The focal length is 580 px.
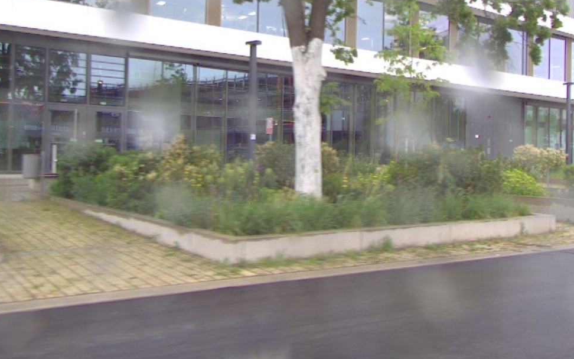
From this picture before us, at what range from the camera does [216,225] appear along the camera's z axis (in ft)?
25.0

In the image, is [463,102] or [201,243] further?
[463,102]

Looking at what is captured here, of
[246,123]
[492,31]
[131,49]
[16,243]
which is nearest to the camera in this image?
[16,243]

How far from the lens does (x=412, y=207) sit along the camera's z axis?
961 centimetres

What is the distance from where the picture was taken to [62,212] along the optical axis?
10.4m

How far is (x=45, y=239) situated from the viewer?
7.82 metres

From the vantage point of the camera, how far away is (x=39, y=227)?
8.78m

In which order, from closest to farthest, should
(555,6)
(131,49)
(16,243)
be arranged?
(16,243) → (555,6) → (131,49)

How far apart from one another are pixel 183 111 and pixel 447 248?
1062 inches

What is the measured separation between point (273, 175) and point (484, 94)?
28.3 meters

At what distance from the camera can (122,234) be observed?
845cm

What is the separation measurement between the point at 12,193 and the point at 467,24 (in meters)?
10.8

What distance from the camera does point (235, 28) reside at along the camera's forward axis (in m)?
25.1

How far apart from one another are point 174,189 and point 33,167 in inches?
178

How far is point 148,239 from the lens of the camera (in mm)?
8181

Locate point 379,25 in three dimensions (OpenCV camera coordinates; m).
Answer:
(3.19, -5.15, 20.23)

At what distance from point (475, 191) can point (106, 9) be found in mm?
16386

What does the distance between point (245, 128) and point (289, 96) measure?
25.3 feet

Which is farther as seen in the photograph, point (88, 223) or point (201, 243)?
point (88, 223)

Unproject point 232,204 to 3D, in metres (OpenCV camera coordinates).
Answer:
(-0.75, 0.33, 7.85)

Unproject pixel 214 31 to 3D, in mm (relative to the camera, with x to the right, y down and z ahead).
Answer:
(-3137, -6122, 24496)

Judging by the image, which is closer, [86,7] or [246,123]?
[246,123]

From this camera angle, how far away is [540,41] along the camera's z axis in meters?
11.9
